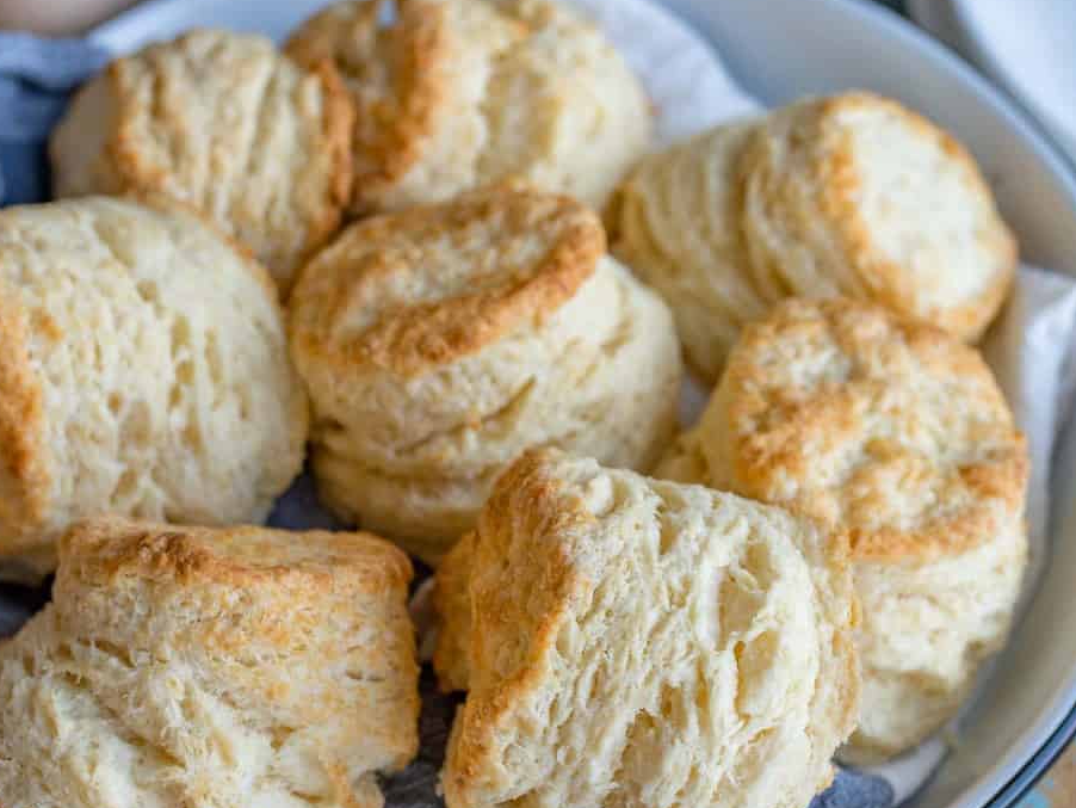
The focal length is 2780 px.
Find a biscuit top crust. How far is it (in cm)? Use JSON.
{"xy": [445, 277], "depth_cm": 50.1}
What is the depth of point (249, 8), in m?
0.582
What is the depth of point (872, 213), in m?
0.517
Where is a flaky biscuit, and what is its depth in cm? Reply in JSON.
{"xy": [645, 690], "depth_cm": 44.0}
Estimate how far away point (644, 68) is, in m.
0.569
